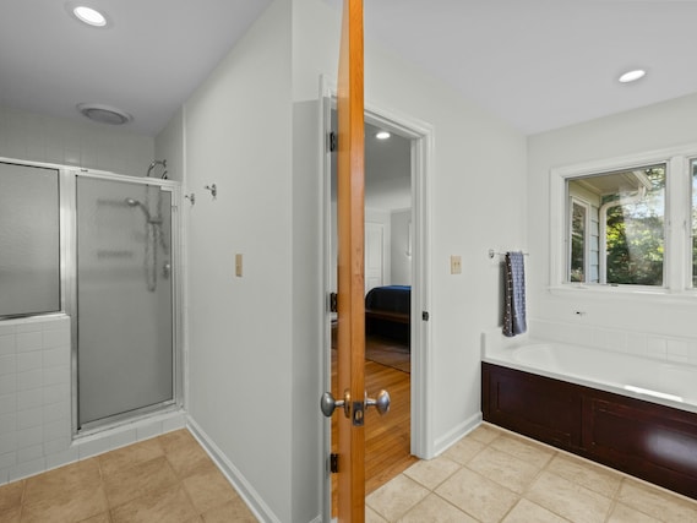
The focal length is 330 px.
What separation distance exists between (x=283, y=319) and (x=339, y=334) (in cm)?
33

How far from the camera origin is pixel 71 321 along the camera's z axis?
209 cm

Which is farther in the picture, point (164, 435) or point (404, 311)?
point (404, 311)

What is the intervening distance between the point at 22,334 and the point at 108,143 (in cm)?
186

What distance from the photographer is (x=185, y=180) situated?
2.46 meters

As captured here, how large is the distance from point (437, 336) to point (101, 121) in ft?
10.5

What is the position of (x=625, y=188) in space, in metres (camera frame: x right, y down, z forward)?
(2.28, -0.61, 2.76)

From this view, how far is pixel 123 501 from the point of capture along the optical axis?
169 cm

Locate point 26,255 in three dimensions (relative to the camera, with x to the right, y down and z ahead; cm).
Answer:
(-195, -4, 198)

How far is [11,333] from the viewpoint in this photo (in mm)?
1875

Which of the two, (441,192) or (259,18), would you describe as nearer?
(259,18)

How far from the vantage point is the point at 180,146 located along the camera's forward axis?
8.34 feet

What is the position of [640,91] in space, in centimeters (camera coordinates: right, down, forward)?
(198, -116, 228)

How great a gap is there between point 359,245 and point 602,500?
202 centimetres

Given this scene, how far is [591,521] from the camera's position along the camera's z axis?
1.60 m

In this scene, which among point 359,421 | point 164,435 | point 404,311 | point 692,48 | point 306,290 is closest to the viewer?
point 359,421

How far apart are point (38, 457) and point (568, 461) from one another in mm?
3198

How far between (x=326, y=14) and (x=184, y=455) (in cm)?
258

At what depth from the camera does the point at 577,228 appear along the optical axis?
303cm

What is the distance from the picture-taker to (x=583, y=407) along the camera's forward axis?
2.09 metres

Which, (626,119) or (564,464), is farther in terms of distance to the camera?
(626,119)

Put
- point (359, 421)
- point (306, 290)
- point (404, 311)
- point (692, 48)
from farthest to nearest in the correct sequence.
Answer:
point (404, 311)
point (692, 48)
point (306, 290)
point (359, 421)

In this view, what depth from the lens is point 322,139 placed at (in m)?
1.45
